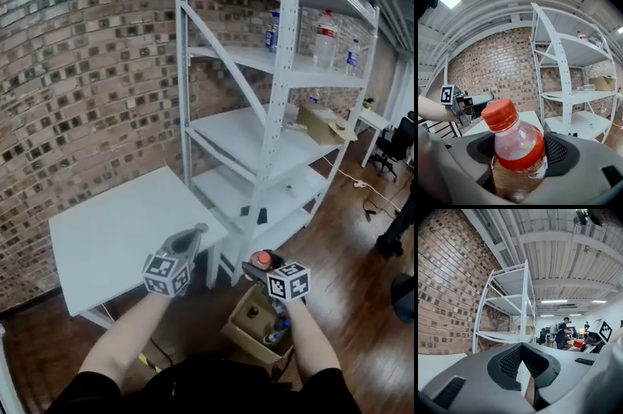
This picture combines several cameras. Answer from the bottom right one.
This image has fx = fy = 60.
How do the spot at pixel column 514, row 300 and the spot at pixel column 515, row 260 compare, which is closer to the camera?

the spot at pixel column 514, row 300

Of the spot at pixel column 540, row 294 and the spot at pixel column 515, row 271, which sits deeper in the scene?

the spot at pixel column 540, row 294

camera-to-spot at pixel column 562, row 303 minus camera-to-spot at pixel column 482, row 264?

approximately 118 inches

